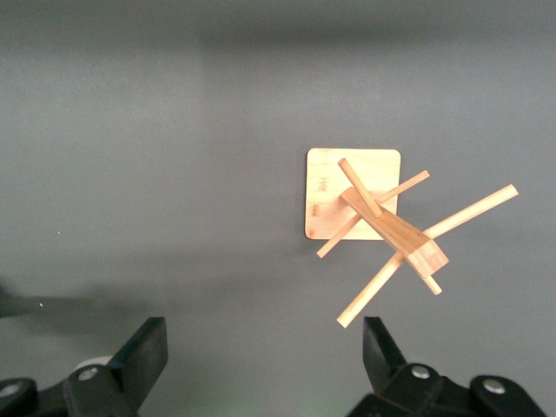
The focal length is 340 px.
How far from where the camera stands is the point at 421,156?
58.9 cm

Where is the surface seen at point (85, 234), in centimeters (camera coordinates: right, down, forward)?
(-36.0, 4.7, 61.6)

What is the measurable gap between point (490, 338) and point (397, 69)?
540 mm

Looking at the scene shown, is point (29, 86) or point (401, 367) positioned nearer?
point (401, 367)

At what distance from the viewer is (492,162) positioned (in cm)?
59.0

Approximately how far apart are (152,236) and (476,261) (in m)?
0.604

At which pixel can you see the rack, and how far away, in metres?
[373, 218], 0.384 metres

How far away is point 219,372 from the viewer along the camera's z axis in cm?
66.9

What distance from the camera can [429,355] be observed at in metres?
0.660

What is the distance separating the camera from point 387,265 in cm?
29.5

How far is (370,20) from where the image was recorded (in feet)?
1.796

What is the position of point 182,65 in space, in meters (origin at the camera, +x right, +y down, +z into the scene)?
(-0.166, -0.242, 0.562)

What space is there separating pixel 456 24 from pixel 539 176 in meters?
0.304

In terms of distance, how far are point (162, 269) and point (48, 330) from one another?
26.6cm

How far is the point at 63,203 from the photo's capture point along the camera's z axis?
0.605 meters

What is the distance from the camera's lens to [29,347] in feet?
2.157

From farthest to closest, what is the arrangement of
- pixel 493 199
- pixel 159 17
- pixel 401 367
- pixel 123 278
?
pixel 123 278
pixel 159 17
pixel 493 199
pixel 401 367

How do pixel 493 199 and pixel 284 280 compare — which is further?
pixel 284 280
